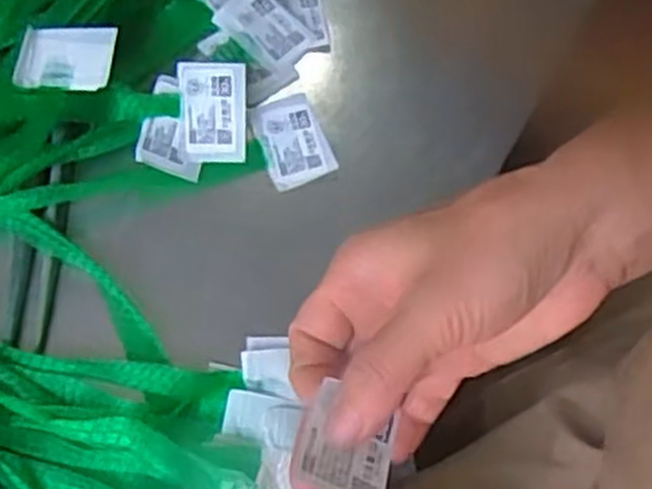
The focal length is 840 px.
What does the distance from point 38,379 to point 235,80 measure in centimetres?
20.6

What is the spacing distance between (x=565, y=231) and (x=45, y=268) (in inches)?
12.51

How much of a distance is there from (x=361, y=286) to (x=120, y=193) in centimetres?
24.1

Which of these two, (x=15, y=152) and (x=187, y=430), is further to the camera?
(x=15, y=152)

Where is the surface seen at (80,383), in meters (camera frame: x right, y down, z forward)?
(-0.133, 0.075, 0.457)

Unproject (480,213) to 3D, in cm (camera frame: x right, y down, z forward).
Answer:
(5.0, -1.0, 27.3)

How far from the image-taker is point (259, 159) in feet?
1.72

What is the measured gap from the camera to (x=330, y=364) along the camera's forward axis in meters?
0.31

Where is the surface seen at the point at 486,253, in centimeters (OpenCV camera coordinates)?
(5.1, 0.3, 26.7)

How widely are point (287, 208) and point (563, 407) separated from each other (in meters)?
0.23

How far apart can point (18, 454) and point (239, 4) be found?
0.31 meters

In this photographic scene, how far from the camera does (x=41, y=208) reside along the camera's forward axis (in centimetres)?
48.3

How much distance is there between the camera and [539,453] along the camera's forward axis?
358 mm

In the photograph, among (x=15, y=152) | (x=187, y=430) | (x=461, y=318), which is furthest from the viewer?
(x=15, y=152)

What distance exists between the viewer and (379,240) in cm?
29.2

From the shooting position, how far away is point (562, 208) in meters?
0.27

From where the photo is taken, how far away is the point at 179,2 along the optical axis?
0.55 m

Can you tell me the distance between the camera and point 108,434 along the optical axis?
351 millimetres

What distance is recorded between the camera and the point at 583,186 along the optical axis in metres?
0.28

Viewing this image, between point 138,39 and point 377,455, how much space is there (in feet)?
1.19

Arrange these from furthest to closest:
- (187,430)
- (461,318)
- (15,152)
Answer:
1. (15,152)
2. (187,430)
3. (461,318)

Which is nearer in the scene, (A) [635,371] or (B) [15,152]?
(A) [635,371]

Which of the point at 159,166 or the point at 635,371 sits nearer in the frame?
the point at 635,371
